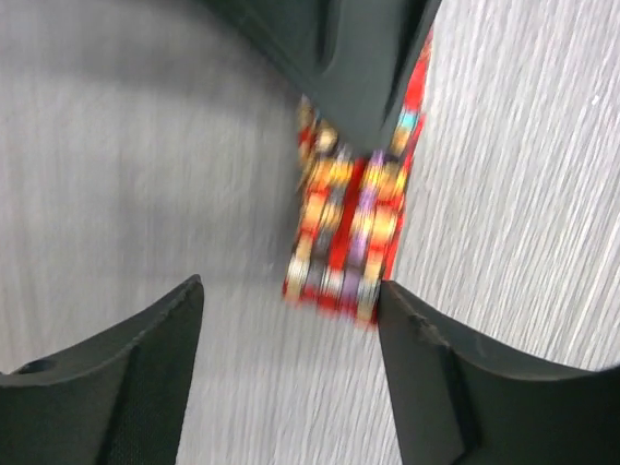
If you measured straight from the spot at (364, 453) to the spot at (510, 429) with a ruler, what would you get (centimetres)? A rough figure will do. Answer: About 17 centimetres.
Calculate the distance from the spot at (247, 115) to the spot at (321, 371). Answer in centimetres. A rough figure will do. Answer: About 12 centimetres.
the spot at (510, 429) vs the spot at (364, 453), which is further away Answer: The spot at (364, 453).
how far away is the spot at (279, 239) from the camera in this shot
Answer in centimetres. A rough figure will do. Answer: About 17 centimetres.
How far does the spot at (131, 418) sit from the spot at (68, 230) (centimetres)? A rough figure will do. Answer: About 11 centimetres.
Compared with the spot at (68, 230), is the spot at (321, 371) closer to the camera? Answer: No.
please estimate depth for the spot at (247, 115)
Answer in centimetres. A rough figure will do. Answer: About 16 centimetres.
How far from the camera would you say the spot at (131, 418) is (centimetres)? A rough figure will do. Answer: About 8 centimetres.
